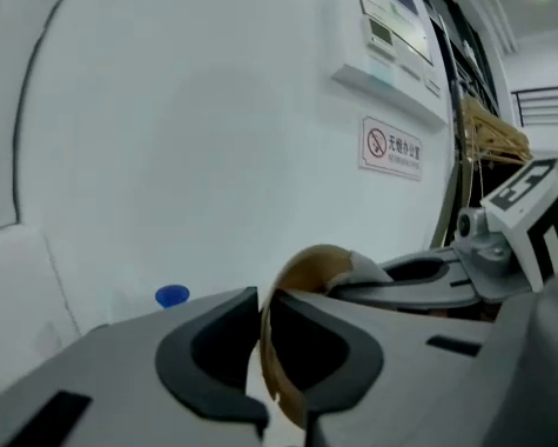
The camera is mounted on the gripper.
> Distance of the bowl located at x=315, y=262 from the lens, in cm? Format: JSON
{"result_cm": 15.0}
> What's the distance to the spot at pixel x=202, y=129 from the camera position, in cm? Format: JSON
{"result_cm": 22.8}
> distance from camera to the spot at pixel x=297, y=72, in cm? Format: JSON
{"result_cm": 25.6}
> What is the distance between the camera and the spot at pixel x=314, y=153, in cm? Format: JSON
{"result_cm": 30.2}
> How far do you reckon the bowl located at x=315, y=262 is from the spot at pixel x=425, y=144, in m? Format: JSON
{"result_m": 0.559}
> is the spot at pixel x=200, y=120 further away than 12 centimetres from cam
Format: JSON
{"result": true}
